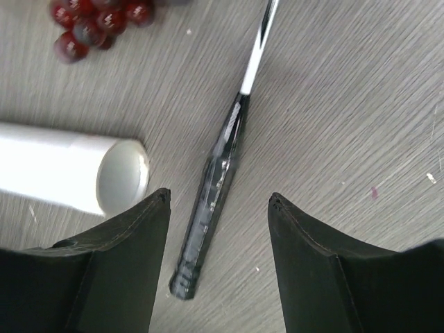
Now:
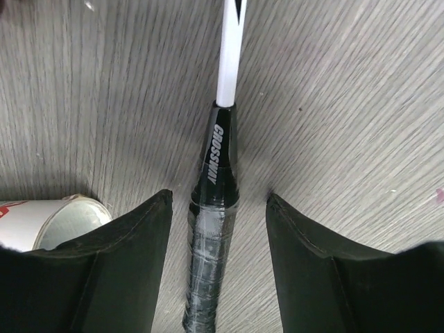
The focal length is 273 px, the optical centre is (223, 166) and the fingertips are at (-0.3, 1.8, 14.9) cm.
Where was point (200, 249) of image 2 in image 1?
[203, 199]
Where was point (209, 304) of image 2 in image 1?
[197, 256]
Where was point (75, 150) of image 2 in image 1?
[147, 112]
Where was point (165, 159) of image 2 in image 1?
[200, 130]
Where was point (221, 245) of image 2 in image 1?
[220, 194]
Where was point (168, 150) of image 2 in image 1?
[203, 124]
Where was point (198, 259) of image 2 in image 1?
[200, 207]
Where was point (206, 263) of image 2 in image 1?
[205, 211]
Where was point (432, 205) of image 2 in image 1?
[369, 200]
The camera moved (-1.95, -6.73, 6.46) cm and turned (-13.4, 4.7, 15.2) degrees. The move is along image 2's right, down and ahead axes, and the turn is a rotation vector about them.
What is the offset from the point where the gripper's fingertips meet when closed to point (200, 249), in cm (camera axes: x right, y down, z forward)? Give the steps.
Same point in image 1: (203, 199)
Lens distortion: small
Without the rotation = (203, 199) rotated by (13.4, -4.7, -15.2) degrees = (182, 143)
Shift in y = 143 - 249 = -106 px
Pixels from centre = 143 - 166 = -23 px
Depth = (focal length * move down - pixels from centre * move ahead) / shift = (273 * (-6.73) - (-23) * 6.46) / (-106) = (-1837.29 - (-148.58)) / (-106) = -1688.71 / (-106) = 15.9 cm
Right of the camera = (x - centre x) * depth / focal length = (200 - 223) * 15.9 / 273 = -1.3 cm
Down from the camera = (y - centre y) * depth / focal length = (249 - 166) * 15.9 / 273 = 4.8 cm
From the fingertips = (right, down, depth) - fingertips = (-1.3, 4.8, 15.9) - (-0.3, 1.8, 14.9) = (-1.0, 3.0, 1.0) cm
Between the fingers? no
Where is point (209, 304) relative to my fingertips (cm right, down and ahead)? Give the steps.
Same point in image 1: (197, 256)
Lens distortion: small
Without the rotation = (197, 256) rotated by (13.4, -4.7, -15.2) degrees = (192, 197)
Shift in y = 197 - 304 = -107 px
Pixels from centre = 197 - 166 = 31 px
Depth = (focal length * move down - pixels from centre * move ahead) / shift = (273 * (-6.73) - 31 * 6.46) / (-107) = (-1837.29 - 200.26) / (-107) = -2037.55 / (-107) = 19.0 cm
Right of the camera ≈ -0.9 cm
Down from the camera ≈ 9.7 cm
From the fingertips = (right, down, depth) - fingertips = (-0.9, 9.7, 19.0) - (-0.3, 1.8, 14.9) = (-0.6, 7.9, 4.1) cm
Between the fingers? no
